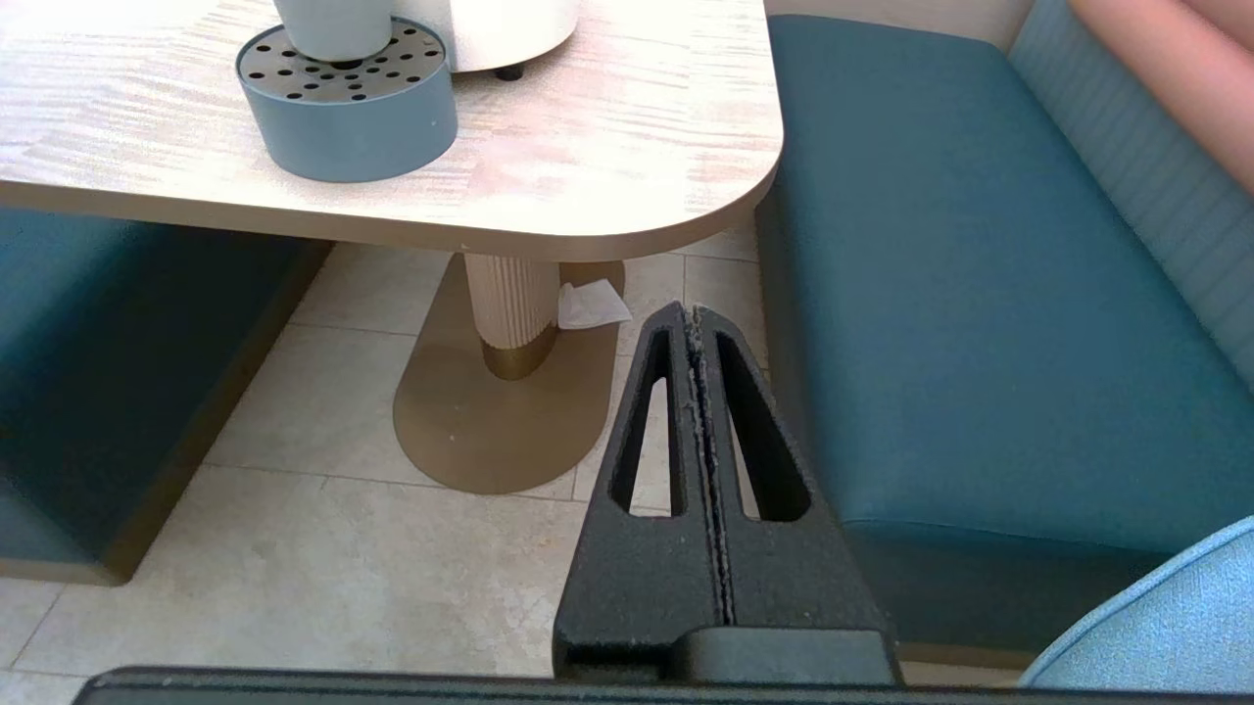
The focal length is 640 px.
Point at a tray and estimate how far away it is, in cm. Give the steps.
Pixel: (348, 126)
Edges: (251, 108), (453, 94)
Span in the image = sqrt((453 - 251)^2 + (108 - 94)^2) = 202 px
Real span ≈ 11.3 cm
Depth = focal length * real span / span in the image = 640 * 11.3 / 202 = 35.8 cm
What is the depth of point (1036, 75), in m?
1.168
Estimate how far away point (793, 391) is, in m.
0.813
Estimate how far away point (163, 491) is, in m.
0.927
